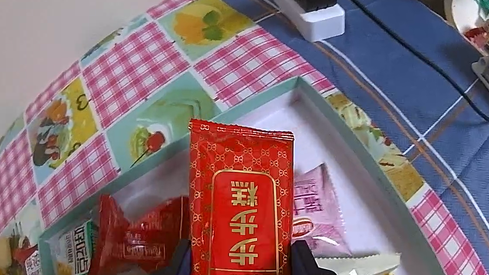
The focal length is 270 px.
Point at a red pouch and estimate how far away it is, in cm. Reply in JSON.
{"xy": [240, 169], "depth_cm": 13.5}
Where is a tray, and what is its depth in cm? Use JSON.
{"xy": [381, 223], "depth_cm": 17.4}
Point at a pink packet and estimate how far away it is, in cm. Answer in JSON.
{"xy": [318, 222], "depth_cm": 15.5}
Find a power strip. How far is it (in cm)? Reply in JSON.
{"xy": [322, 24], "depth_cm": 23.6}
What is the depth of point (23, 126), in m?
0.31
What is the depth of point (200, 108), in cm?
25.0
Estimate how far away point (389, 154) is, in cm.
19.5
